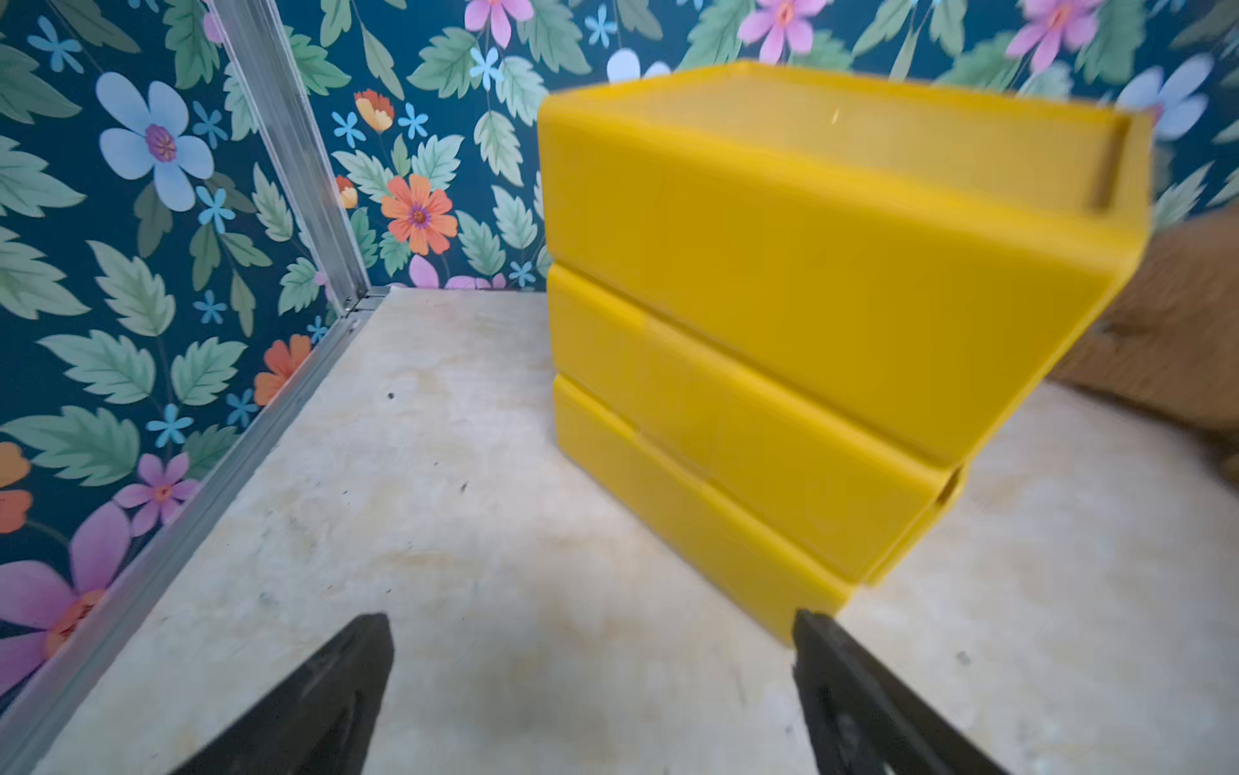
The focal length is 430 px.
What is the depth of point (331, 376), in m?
0.411
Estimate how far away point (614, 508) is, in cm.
31.1
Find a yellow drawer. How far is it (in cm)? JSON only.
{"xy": [836, 488], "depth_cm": 17.4}
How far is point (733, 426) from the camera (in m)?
0.201
